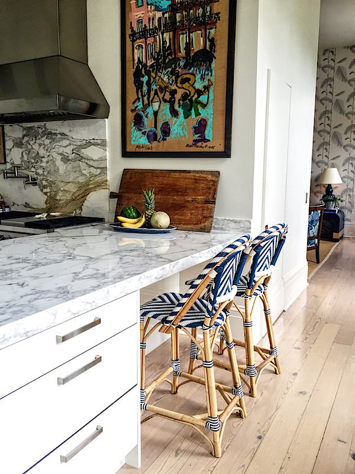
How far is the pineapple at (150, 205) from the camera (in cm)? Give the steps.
Edges: (148, 189), (150, 225)
True size ≈ 26.9 cm
Size in pixels = √((150 − 148)² + (225 − 189)²) = 36 px
Focal length ≈ 400 px
Distance from the camera = focal length × true size / size in pixels = 400 × 26.9 / 36 = 298.9 cm
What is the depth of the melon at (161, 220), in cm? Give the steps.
Edges: (150, 220), (170, 220)
True size ≈ 14.0 cm
Size in pixels = 170 − 150 = 20 px
Distance from the camera = focal length × true size / size in pixels = 400 × 14.0 / 20 = 280.0 cm
